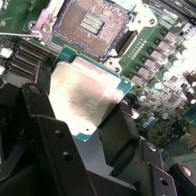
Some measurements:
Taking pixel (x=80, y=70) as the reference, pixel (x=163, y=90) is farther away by 147 millimetres.
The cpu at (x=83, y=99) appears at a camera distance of 149 millimetres.
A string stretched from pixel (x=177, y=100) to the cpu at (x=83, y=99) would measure 175 millimetres.
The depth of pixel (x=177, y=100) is 295 millimetres.
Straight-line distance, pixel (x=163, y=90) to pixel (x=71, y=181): 231 millimetres.
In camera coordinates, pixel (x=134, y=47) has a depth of 256 millimetres.
